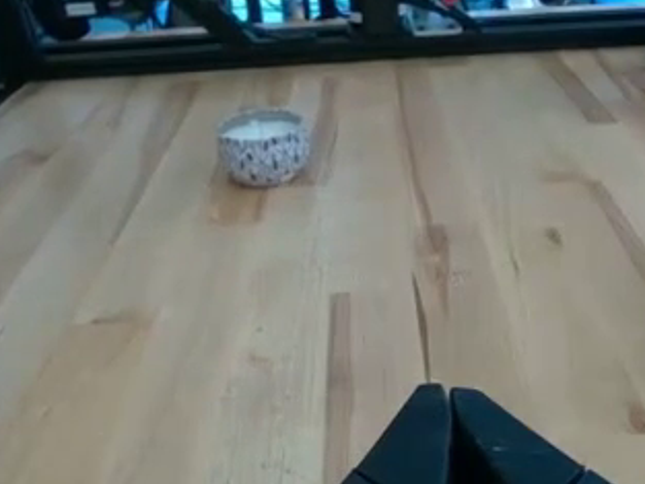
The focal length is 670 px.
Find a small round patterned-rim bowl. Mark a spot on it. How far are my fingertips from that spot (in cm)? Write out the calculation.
Where the fingertips would meet: at (461, 422), depth ≈ 10.9 cm
Small round patterned-rim bowl: at (264, 145), depth ≈ 43.8 cm
Forward = object depth − fingertip depth = 43.8 − 10.9 = 32.9 cm
Right of the fingertips ≈ -9.6 cm
Down from the fingertips ≈ -12.4 cm
Total distance = √(forward² + right² + down²) = √(32.9² + (-9.6)² + (-12.4)²) = 36.4 cm
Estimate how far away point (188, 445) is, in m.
0.27
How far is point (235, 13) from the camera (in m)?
0.67
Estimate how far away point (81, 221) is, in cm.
42.8
